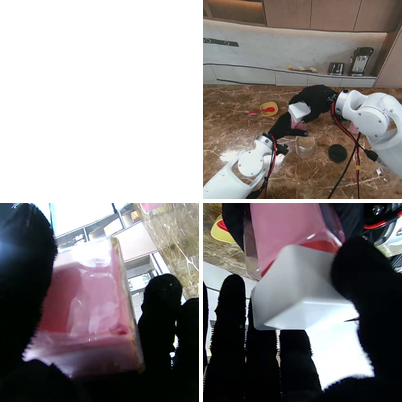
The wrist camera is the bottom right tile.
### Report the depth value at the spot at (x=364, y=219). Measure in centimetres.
19.6 cm.

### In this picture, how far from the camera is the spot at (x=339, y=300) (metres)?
0.076 m.

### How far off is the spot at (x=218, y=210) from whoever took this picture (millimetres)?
363 mm.

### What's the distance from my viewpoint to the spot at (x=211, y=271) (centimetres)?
75.9 cm.

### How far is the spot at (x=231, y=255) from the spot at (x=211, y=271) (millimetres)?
279 mm.

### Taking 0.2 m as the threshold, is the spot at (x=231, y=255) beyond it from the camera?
Yes.

